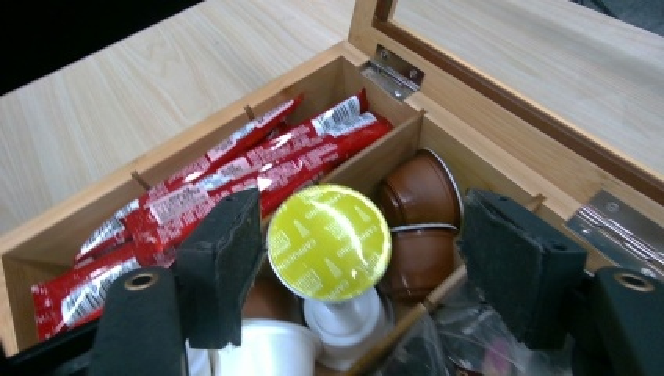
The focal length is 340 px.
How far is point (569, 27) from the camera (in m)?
0.32
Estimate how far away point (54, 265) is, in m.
0.18
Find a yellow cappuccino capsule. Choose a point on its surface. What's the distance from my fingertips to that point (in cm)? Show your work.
Where the fingertips would meet: at (358, 207), depth ≈ 11.2 cm
Yellow cappuccino capsule: at (328, 231), depth ≈ 14.7 cm
Forward = object depth - fingertip depth = 14.7 - 11.2 = 3.5 cm
Right of the fingertips ≈ -1.0 cm
Down from the fingertips ≈ 1.2 cm
Total distance = √(forward² + right² + down²) = √(3.5² + (-1.0)² + 1.2²) = 3.8 cm
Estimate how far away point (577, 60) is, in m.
0.29
